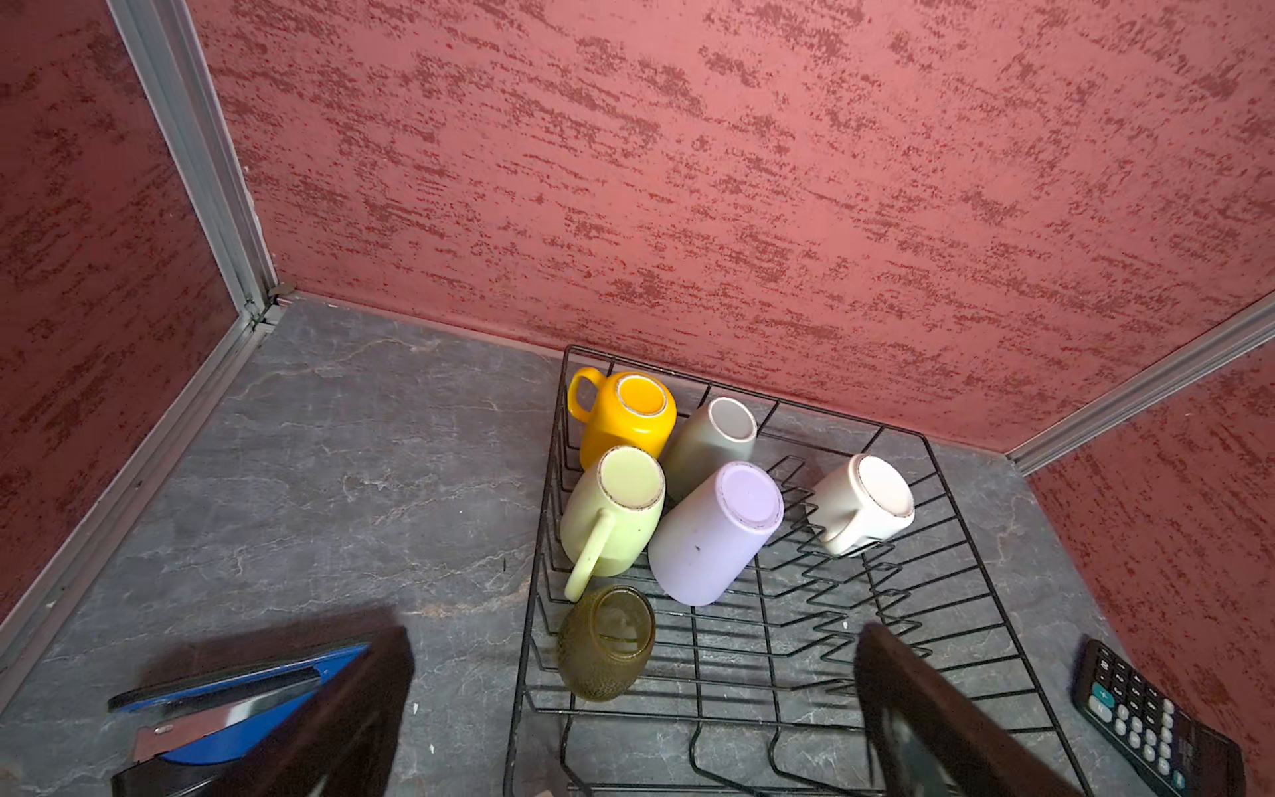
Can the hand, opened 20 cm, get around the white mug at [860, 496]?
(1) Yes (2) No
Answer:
(1) Yes
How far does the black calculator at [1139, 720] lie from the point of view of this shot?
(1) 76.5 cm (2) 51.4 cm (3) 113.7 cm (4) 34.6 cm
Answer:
(2) 51.4 cm
